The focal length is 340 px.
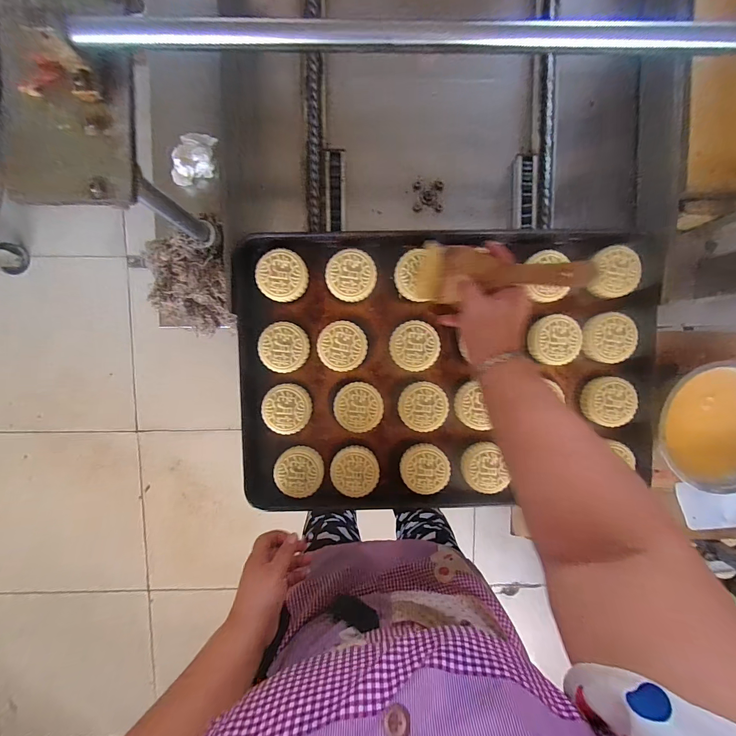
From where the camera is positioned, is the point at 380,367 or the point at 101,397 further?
the point at 101,397

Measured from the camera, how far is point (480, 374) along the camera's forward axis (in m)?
0.387

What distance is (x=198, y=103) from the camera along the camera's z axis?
594 mm

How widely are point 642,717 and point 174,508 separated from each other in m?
1.389

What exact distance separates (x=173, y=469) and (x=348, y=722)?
1214 millimetres

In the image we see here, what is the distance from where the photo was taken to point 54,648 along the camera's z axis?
1322 millimetres

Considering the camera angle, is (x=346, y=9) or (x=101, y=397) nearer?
(x=346, y=9)

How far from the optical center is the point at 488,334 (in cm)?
39.0

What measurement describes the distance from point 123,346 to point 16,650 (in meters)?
1.215

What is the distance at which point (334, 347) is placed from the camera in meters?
0.490

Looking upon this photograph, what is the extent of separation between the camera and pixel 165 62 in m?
0.537

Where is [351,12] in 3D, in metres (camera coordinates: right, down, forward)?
(-0.026, -0.539, 0.519)

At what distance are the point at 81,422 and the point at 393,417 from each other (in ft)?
4.119

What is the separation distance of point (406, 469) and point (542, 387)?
237mm

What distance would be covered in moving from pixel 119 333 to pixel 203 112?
87.8 cm

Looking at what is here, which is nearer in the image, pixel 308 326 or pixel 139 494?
pixel 308 326

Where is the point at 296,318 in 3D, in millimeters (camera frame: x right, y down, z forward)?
(-107, -74, 510)

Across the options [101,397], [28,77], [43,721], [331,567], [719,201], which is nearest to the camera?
[28,77]

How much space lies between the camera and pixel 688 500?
71.0 cm

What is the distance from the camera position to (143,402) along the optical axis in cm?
122.3

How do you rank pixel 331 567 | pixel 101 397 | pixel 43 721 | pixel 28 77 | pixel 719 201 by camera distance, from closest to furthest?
pixel 28 77 → pixel 719 201 → pixel 331 567 → pixel 101 397 → pixel 43 721

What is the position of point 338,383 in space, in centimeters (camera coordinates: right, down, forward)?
(-4.3, 2.3, 50.9)

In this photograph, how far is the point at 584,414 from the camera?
1.705ft
